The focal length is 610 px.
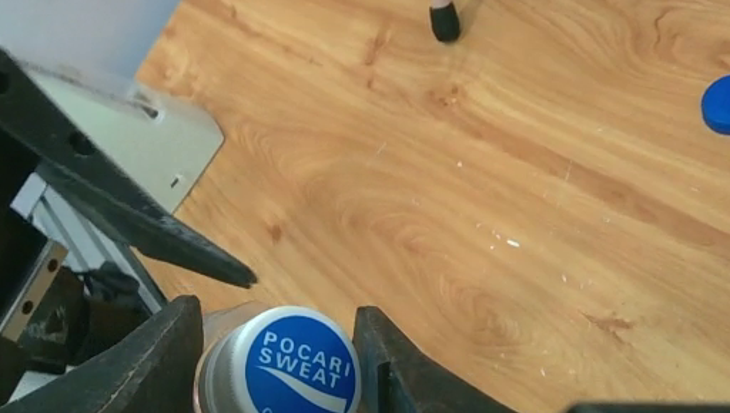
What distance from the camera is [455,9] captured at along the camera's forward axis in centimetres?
47.2

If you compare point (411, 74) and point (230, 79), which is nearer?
point (411, 74)

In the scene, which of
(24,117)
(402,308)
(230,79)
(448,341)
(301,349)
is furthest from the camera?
(230,79)

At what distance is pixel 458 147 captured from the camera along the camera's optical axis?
0.429 m

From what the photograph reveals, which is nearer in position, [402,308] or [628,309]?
[628,309]

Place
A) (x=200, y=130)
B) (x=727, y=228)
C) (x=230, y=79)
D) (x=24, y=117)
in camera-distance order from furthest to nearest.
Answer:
(x=230, y=79), (x=200, y=130), (x=727, y=228), (x=24, y=117)

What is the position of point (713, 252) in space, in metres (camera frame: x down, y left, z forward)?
(0.024, -0.174, 0.325)

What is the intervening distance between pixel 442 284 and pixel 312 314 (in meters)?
0.284

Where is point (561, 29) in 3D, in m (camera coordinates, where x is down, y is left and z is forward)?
(-0.115, -0.126, 0.418)

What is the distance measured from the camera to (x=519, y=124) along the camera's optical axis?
410 millimetres

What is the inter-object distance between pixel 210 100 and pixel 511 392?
0.410m

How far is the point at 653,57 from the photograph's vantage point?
0.377 meters

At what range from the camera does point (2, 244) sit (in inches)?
8.44

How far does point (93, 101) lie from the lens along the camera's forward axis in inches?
19.40

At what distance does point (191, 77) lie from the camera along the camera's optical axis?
644mm

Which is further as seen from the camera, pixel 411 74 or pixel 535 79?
pixel 411 74

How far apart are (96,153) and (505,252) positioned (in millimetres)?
256

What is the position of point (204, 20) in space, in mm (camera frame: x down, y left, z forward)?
(-203, 177, 666)

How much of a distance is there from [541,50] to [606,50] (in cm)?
4.1

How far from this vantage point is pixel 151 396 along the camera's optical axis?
0.103 m

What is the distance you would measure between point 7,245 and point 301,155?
311 mm

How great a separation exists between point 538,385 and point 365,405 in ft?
0.812

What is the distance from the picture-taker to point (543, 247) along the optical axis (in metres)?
0.372
